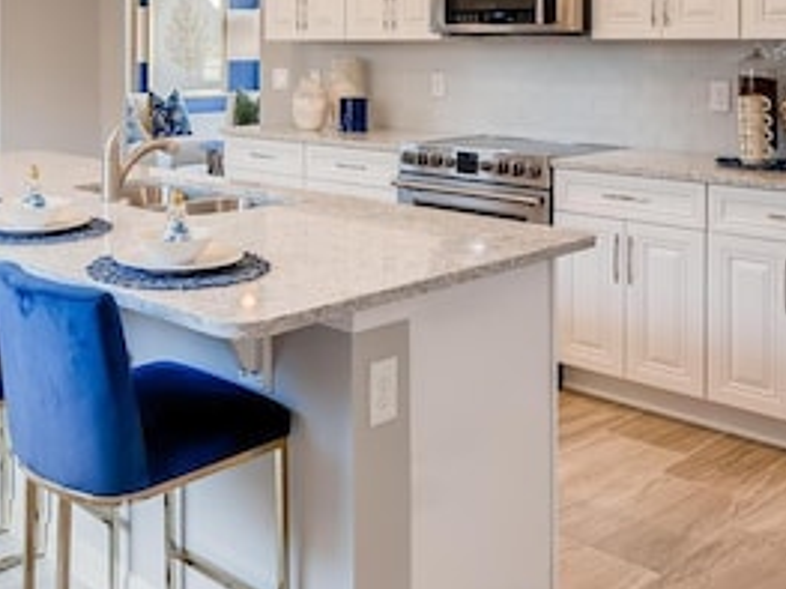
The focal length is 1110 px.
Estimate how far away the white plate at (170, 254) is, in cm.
213.3
